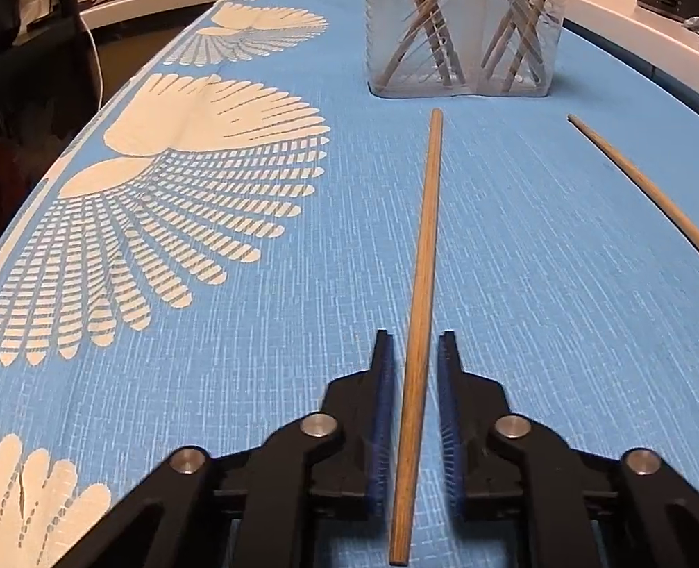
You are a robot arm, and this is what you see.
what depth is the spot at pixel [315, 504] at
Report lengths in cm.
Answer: approx. 7.1 cm
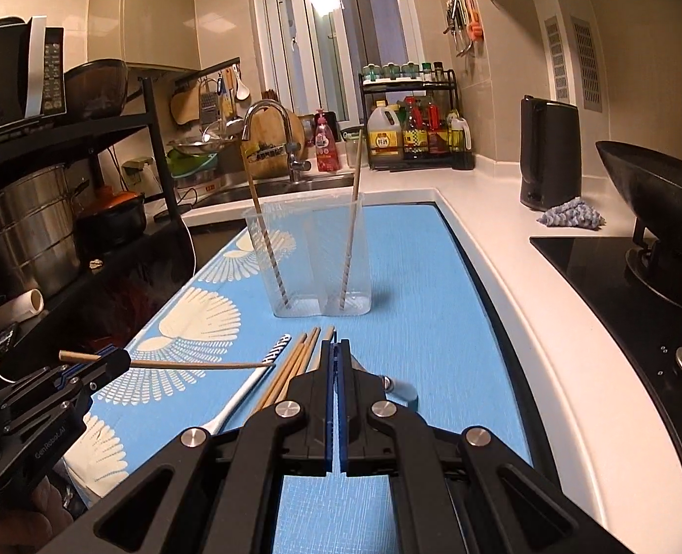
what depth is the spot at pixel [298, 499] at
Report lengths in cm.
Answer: approx. 18.7 cm
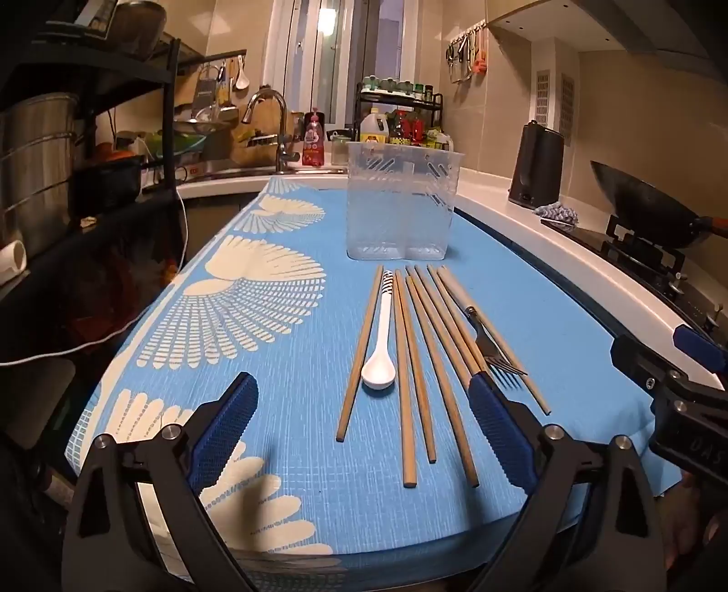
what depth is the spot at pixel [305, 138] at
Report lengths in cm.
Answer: approx. 110.5 cm
